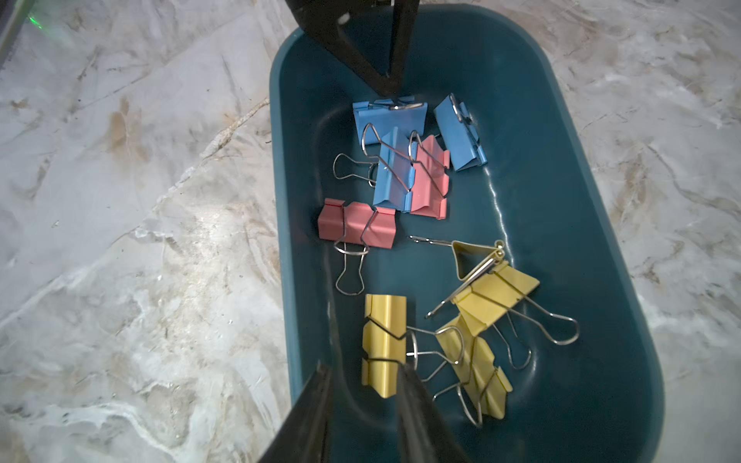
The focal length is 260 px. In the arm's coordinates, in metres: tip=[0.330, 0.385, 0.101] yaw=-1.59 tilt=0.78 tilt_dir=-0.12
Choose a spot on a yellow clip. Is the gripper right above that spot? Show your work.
Yellow clip: pixel (383, 340)
Spot straight below the gripper: (355, 352)
Error right in the picture ≈ 0.016 m
Error up in the picture ≈ 0.006 m
Picture right, in the arm's axes = (cos(yaw), sin(yaw)) = (cos(-1.59), sin(-1.59)) = (-0.019, -1.000)
Picture up, in the arm's axes = (-sin(yaw), cos(yaw)) = (1.000, -0.019)
Move = error right × picture right + error up × picture up = 0.016 × (-0.019, -1.000) + 0.006 × (1.000, -0.019) = (0.006, -0.016) m
New position = tip + move = (0.330, 0.385) + (0.006, -0.016) = (0.336, 0.369) m
Distance to move = √(0.006² + (-0.016)²) = 0.017 m
Lined up (within 0.02 m)? 0.017 < 0.02, so yes
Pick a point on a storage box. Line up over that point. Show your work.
Storage box: pixel (562, 201)
Spot straight below the gripper: (355, 352)
Error right in the picture ≈ 0.116 m
Error up in the picture ≈ 0.080 m
Picture right, in the arm's axes = (cos(yaw), sin(yaw)) = (cos(-1.59), sin(-1.59)) = (-0.019, -1.000)
Picture up, in the arm's axes = (-sin(yaw), cos(yaw)) = (1.000, -0.019)
Move = error right × picture right + error up × picture up = 0.116 × (-0.019, -1.000) + 0.080 × (1.000, -0.019) = (0.078, -0.118) m
New position = tip + move = (0.330, 0.385) + (0.078, -0.118) = (0.408, 0.267) m
Distance to move = √(0.078² + (-0.118)²) = 0.141 m
Lined up to begin with (within 0.02 m)? 0.141 ≥ 0.02, so no
